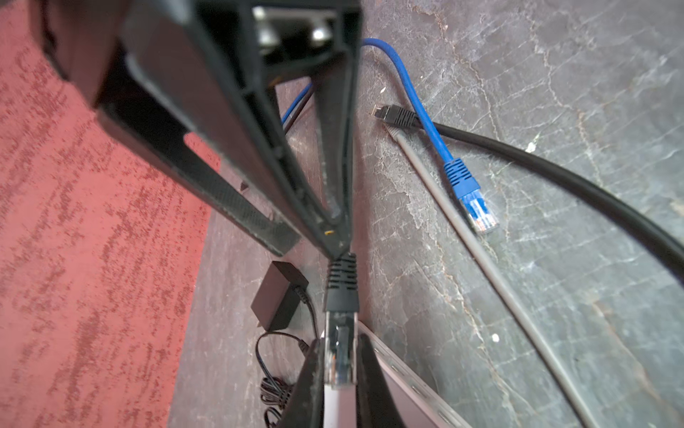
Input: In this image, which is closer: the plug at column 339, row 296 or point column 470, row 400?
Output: the plug at column 339, row 296
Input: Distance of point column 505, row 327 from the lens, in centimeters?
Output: ~11.8 centimetres
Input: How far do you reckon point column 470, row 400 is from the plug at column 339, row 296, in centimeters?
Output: ~9.2 centimetres
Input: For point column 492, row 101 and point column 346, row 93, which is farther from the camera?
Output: point column 492, row 101
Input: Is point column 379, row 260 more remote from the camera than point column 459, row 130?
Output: yes
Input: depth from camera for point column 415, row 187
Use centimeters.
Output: ~17.5 centimetres
